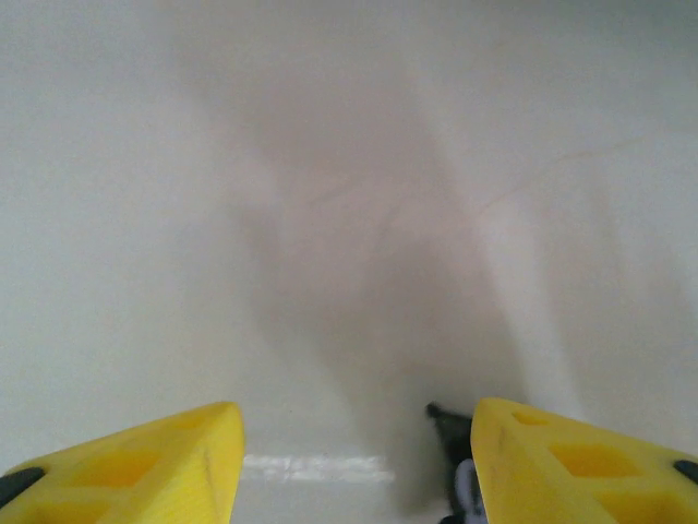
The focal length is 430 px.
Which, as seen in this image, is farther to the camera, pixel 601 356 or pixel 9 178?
pixel 601 356

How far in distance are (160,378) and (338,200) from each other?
0.237 feet

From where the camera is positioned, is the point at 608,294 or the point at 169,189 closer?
the point at 169,189

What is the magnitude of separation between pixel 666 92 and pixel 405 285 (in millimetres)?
131

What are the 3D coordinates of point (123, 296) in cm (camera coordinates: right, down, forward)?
(-6.2, 1.0, 11.6)

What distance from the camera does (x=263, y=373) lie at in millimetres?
127

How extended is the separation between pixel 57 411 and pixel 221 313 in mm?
49

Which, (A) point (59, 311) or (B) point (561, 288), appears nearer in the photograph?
(A) point (59, 311)

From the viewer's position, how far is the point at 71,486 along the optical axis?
0.060m

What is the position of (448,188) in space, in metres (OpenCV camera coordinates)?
(0.033, -0.024, 0.141)

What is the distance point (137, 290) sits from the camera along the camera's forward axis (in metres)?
0.117

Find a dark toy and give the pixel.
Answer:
[453, 472]

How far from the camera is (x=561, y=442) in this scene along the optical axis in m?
0.070

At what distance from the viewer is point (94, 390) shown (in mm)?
115

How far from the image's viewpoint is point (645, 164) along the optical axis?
163mm

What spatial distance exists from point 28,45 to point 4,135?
0.078ft

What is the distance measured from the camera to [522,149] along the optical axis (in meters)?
0.148

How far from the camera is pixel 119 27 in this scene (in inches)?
4.46
